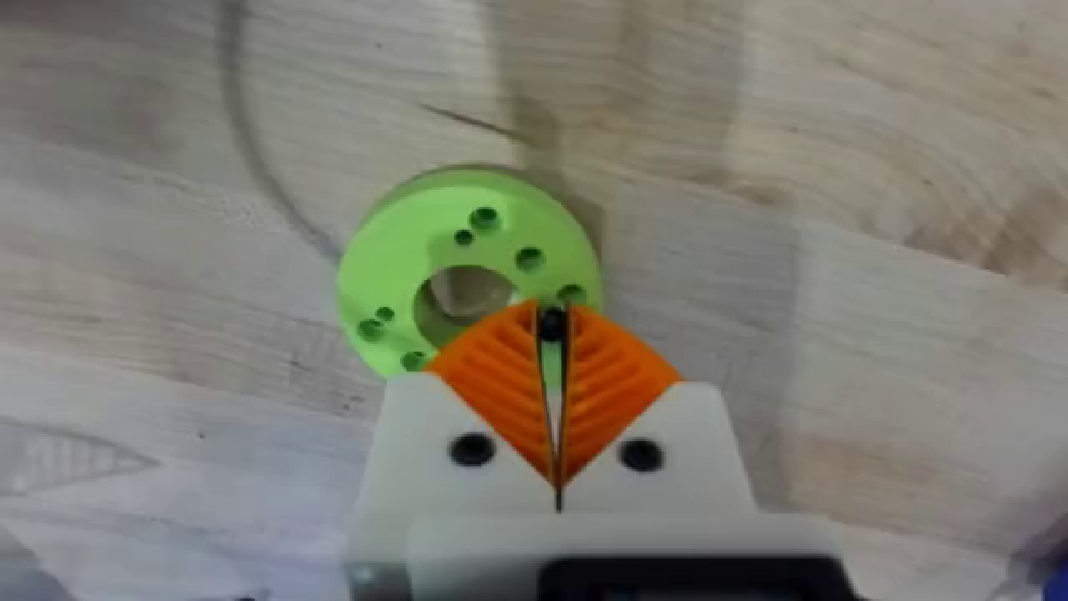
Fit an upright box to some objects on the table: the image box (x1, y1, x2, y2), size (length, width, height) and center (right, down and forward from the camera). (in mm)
green plastic ring: [337, 170, 604, 376]; [86, 54, 36]; [-28, -12, 196] mm

